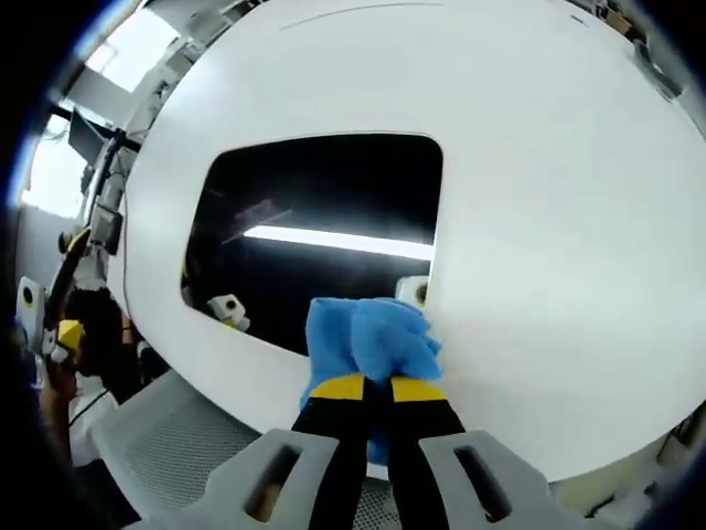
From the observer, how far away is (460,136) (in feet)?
0.451

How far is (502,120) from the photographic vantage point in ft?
0.428

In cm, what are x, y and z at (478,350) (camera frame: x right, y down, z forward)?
(6.6, 4.8, 12.2)

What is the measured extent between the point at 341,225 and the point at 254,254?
0.072 m

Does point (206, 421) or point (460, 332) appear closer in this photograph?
point (460, 332)

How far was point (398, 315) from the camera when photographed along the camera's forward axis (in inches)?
4.25

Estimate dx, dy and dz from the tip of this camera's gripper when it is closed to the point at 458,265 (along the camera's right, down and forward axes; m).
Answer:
(0.043, -0.058, 0.003)

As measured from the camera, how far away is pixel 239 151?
18.1cm

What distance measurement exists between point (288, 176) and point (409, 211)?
97 mm

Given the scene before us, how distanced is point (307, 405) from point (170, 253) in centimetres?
25.4

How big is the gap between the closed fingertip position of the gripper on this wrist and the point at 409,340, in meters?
0.033

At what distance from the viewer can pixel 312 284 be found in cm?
14.6

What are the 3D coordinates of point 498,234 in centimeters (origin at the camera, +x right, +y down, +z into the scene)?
(8.1, -2.2, 12.6)

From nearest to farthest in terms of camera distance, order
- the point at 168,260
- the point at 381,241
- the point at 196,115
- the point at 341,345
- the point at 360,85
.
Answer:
the point at 341,345
the point at 381,241
the point at 360,85
the point at 168,260
the point at 196,115

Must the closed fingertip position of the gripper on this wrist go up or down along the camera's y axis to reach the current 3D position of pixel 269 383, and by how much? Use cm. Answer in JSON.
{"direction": "down", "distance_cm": 3.2}

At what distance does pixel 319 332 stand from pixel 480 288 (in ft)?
0.313

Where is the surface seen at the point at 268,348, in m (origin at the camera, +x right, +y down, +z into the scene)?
(-0.073, 0.058, 0.154)

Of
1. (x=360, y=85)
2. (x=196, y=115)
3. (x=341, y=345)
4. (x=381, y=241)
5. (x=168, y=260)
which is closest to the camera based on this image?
(x=341, y=345)

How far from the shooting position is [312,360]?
0.121 m

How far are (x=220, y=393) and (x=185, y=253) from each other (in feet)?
0.473

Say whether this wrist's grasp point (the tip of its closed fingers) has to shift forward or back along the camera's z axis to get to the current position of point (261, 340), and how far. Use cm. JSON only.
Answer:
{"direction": "forward", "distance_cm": 2.5}

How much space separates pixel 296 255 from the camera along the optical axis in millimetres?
151

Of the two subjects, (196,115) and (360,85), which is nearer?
(360,85)

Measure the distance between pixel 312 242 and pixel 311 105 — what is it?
13.7cm

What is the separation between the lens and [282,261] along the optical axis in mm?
154

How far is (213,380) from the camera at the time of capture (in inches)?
6.59

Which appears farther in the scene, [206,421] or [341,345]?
[206,421]
